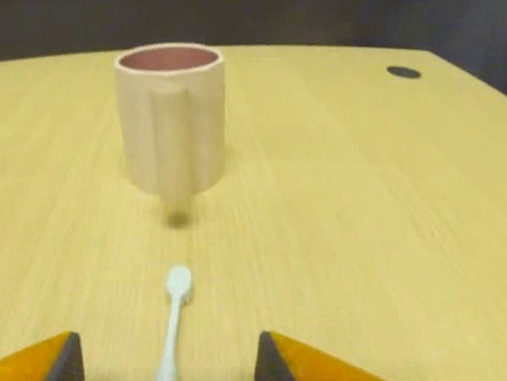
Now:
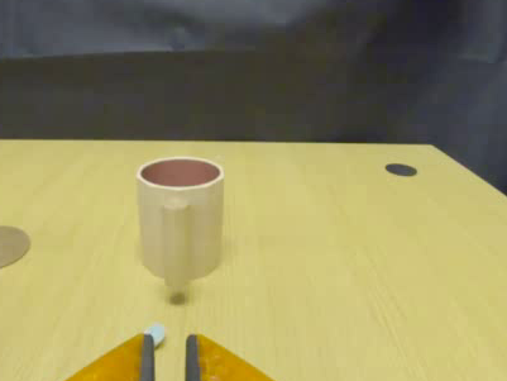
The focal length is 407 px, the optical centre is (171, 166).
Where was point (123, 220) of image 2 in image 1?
[101, 129]
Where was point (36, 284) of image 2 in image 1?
[0, 216]
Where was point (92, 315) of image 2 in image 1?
[73, 249]
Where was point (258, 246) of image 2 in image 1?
[266, 152]
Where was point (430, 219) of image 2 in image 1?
[449, 124]
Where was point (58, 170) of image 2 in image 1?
[23, 89]
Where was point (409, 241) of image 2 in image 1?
[433, 146]
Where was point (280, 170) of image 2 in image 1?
[273, 73]
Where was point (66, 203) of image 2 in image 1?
[33, 120]
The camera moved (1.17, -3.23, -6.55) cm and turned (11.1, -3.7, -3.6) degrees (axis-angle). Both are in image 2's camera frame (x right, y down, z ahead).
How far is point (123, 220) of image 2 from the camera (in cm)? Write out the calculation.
Same point in image 1: (101, 129)
Lens distortion: too large to triangulate
Estimated depth ≈ 42.9 cm
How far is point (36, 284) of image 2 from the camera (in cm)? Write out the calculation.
Same point in image 1: (0, 216)
Lens distortion: too large to triangulate
Estimated depth ≈ 32.2 cm
